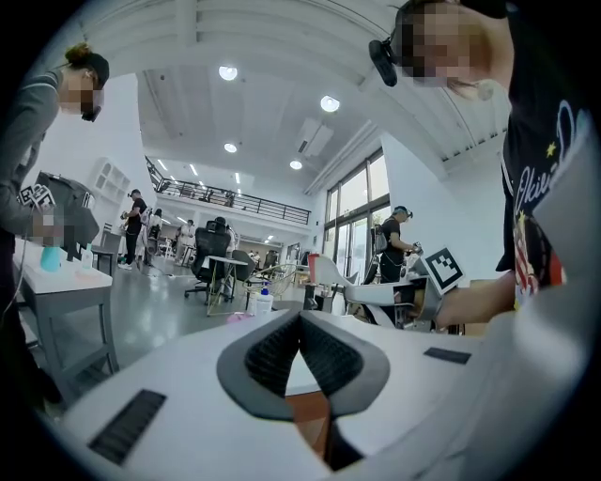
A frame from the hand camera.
**So how far away from us is the spot at pixel (248, 159) in this picture (metres)? Roughly is fine. Leave out the unit.**
5.9

**Camera-to-spot at pixel (272, 257) range (metres)? Roughly is fine. Leave out the unit.**
4.5

**what is distance of the spot at pixel (240, 252) to the camera
In metres, please. Roughly is fine. Leave out the unit.**
1.8

